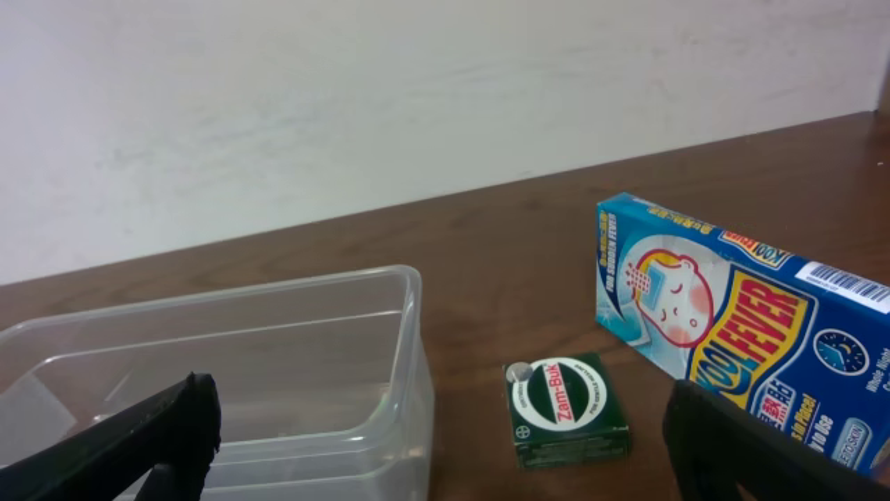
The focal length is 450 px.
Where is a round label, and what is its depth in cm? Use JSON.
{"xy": [561, 395], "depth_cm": 26.9}
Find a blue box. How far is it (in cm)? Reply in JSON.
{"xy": [761, 324], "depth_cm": 22.5}
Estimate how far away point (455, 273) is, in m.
0.453
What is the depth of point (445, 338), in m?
0.375
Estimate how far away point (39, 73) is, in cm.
51.7
